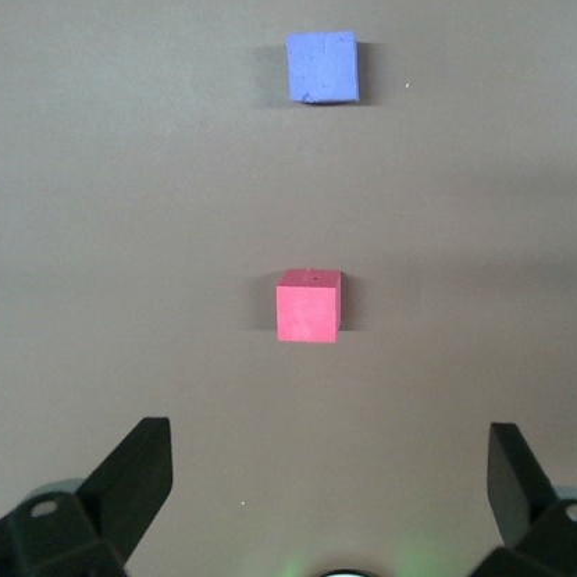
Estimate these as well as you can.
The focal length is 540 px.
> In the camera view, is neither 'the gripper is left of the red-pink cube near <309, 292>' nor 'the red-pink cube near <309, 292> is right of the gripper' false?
no
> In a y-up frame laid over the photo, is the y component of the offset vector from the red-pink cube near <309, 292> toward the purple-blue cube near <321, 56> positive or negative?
positive
